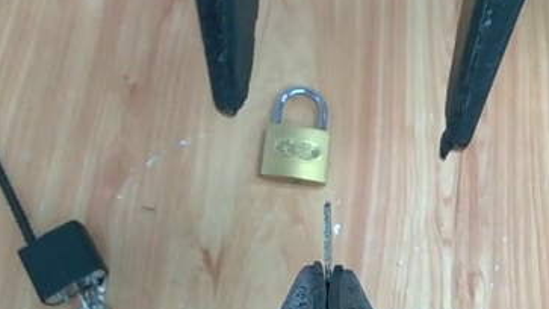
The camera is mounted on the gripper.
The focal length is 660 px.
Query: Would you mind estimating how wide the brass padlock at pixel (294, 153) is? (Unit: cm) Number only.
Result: 3.5
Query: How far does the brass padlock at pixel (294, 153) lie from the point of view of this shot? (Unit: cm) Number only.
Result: 36.8
